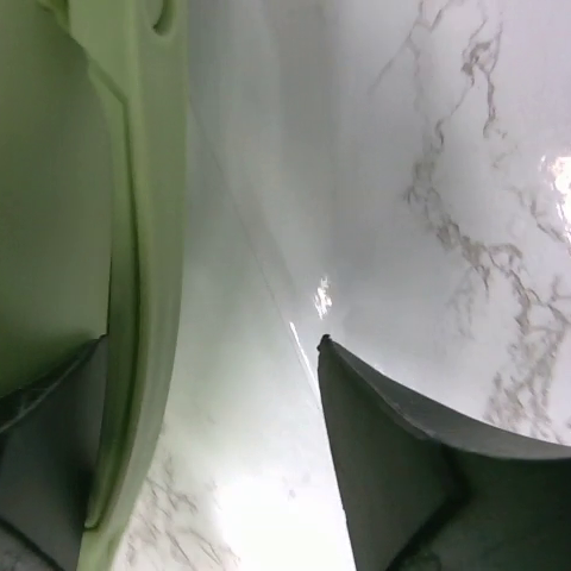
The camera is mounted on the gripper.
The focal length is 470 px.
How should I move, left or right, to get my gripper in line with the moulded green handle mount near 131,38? For the moulded green handle mount near 131,38, it's left.
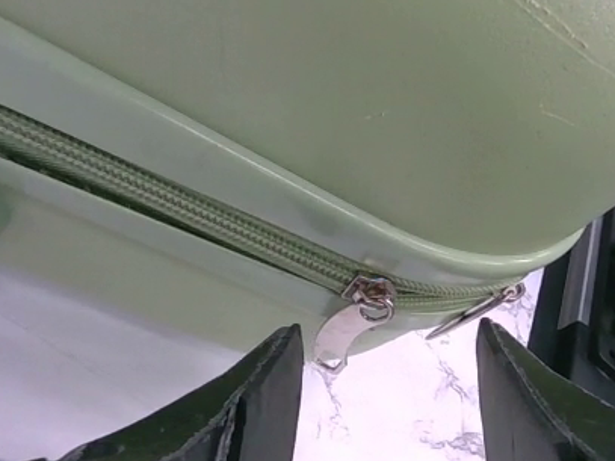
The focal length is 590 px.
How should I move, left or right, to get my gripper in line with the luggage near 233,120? For the luggage near 233,120, it's left.
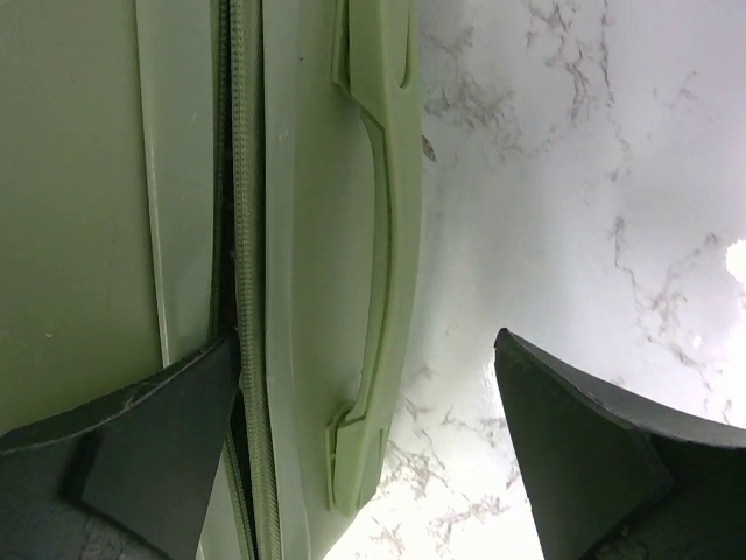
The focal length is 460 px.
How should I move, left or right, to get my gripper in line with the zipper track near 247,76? For the zipper track near 247,76, it's left.
